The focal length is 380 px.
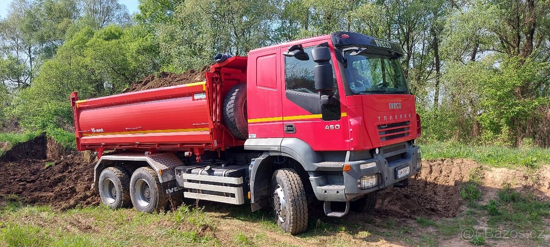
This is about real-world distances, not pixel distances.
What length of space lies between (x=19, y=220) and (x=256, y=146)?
15.3ft

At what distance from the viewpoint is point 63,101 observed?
1059 inches

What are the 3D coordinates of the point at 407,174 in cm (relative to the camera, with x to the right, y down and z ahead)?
(194, 75, 551)

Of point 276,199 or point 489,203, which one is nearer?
point 276,199

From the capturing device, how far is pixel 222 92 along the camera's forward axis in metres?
6.18

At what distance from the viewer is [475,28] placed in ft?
55.8

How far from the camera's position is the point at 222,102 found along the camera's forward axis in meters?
6.18

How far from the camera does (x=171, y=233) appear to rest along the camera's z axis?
5645mm

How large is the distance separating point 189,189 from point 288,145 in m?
2.54

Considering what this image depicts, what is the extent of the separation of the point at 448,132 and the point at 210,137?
44.6 feet

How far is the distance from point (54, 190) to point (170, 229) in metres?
5.36

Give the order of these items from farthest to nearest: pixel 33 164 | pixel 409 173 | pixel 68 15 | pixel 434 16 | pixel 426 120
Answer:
pixel 68 15
pixel 434 16
pixel 426 120
pixel 33 164
pixel 409 173

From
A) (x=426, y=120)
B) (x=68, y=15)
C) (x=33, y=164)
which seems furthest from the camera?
(x=68, y=15)

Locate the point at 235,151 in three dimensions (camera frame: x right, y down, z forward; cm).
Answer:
(-72, 51, 684)

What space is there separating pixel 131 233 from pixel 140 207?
5.73 feet

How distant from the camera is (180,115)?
6.61 m

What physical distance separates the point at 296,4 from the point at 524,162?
73.2 ft

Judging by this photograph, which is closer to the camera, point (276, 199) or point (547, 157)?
point (276, 199)

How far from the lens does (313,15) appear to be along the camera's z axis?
25.9 meters

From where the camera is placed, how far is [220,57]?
6270 millimetres

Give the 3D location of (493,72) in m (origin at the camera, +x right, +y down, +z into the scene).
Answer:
(9.31, -2.15, 15.95)

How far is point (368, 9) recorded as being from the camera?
67.3 ft

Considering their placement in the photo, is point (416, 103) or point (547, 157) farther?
point (416, 103)
